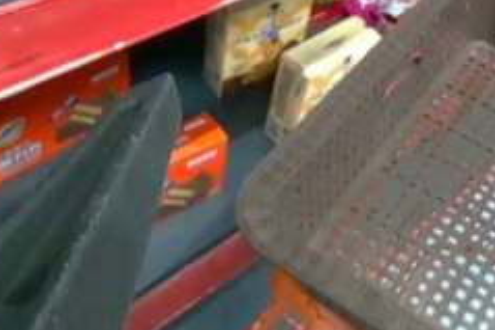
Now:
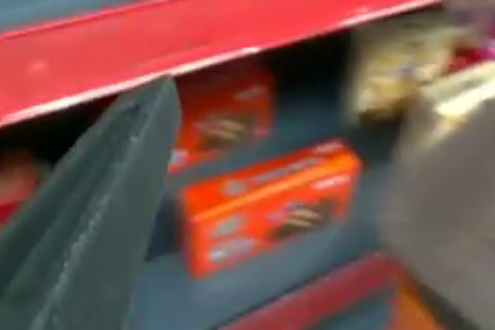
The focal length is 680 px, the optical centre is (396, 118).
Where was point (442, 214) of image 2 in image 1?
[309, 197]
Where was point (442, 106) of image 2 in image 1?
[306, 69]
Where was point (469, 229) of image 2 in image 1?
[339, 202]
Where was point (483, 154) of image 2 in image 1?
[344, 132]
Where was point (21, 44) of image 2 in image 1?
out of view
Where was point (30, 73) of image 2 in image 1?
out of view
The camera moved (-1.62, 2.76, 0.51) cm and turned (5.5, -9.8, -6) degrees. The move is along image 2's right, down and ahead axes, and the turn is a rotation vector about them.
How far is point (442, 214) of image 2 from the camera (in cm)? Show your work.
Same point in image 1: (309, 197)
Lens distortion: small
With the camera's turn undone = (309, 197) rotated by (-5.5, 9.8, 6) degrees = (414, 260)
Shift in y = 260 - 214 = 46 px
Pixels from centre = 260 - 118 = 142 px
Depth = (focal length * move down - pixels from centre * move ahead) / shift = (680 * 2.76 - 142 * 0.51) / 46 = (1876.8 - 72.42) / 46 = 1804.38 / 46 = 39.2 cm
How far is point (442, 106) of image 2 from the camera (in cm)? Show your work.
Same point in image 1: (306, 69)
Lens distortion: small
With the camera's turn undone = (306, 69) rotated by (-5.5, 9.8, 6) degrees = (425, 132)
Shift in y = 132 - 106 = 26 px
Pixels from centre = 132 - 118 = 14 px
Depth = (focal length * move down - pixels from centre * move ahead) / shift = (680 * 2.76 - 14 * 0.51) / 26 = (1876.8 - 7.14) / 26 = 1869.66 / 26 = 71.9 cm
